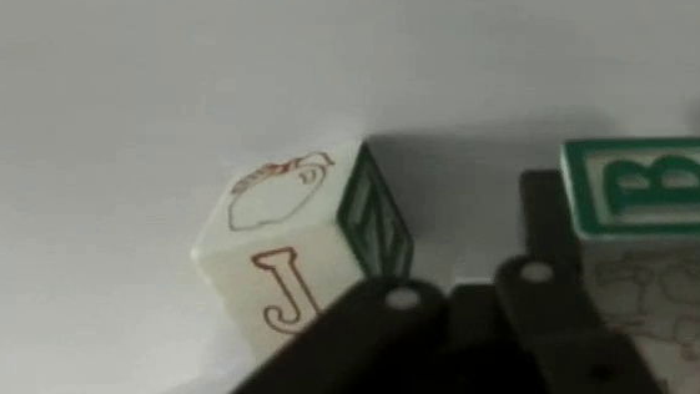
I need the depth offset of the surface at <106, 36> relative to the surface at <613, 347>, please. Around 87 mm
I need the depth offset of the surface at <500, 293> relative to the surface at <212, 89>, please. Around -68 mm
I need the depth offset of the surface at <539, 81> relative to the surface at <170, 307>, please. Around -53 mm
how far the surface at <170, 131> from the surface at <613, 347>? Around 122 mm
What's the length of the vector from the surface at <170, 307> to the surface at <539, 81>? Around 106 mm
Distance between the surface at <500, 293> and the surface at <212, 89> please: Around 90 mm
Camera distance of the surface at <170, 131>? Around 198 mm
